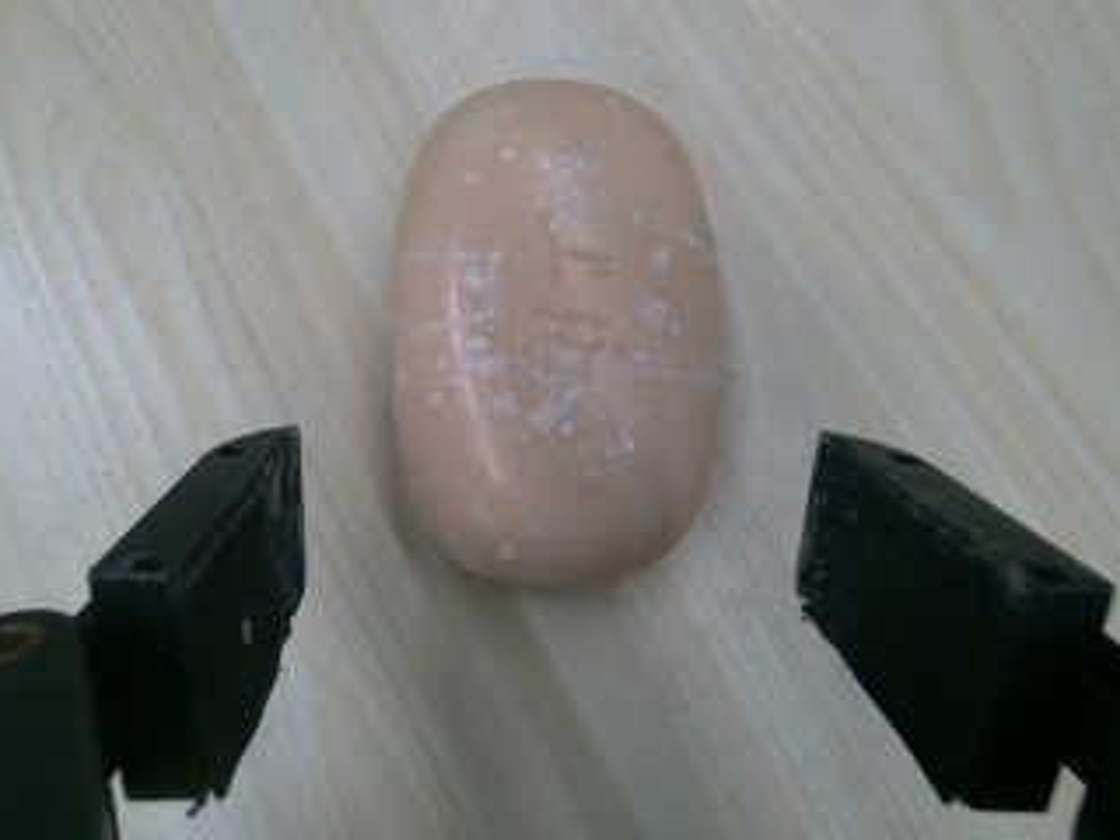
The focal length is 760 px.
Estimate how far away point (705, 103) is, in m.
0.16
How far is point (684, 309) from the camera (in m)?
0.13
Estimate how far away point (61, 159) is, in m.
0.15
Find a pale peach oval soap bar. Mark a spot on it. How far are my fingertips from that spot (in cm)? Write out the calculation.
Where the fingertips would meet: pixel (538, 463), depth ≈ 11.2 cm
Pale peach oval soap bar: pixel (558, 292), depth ≈ 12.8 cm
Forward = object depth - fingertip depth = 12.8 - 11.2 = 1.6 cm
Right of the fingertips ≈ 0.5 cm
Down from the fingertips ≈ -2.8 cm
Straight-line distance = sqrt(forward^2 + right^2 + down^2) = sqrt(1.6^2 + 0.5^2 + (-2.8)^2) = 3.3 cm
